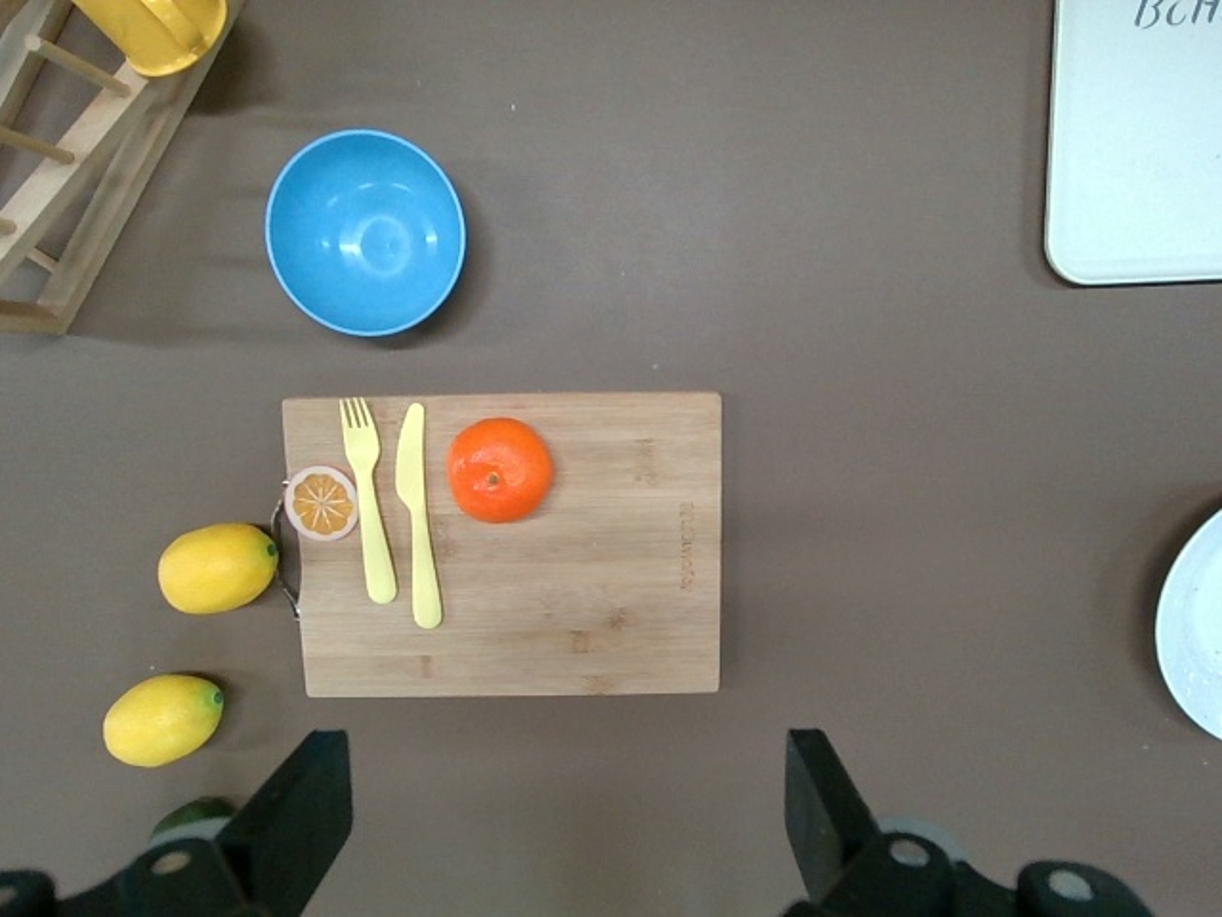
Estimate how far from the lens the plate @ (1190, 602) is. around 57.9 cm
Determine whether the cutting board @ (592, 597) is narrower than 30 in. yes
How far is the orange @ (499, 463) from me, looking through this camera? around 51.0 cm
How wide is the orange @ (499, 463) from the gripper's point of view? around 7.3 cm
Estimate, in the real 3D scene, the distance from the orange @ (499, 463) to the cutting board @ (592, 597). around 13.8 cm
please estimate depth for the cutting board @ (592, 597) around 57.6 cm
